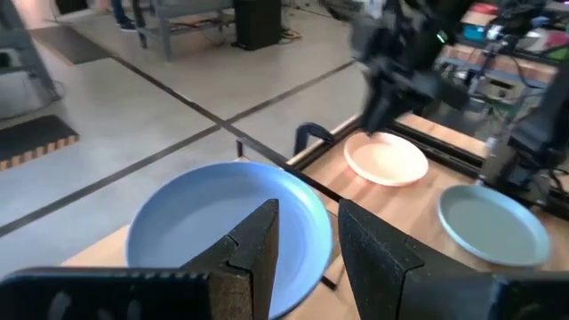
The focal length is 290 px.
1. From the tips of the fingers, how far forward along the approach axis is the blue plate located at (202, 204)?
Roughly 192 mm
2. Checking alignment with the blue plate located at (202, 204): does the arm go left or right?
Left
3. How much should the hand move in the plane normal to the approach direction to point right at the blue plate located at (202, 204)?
Left by 105 mm / down by 99 mm
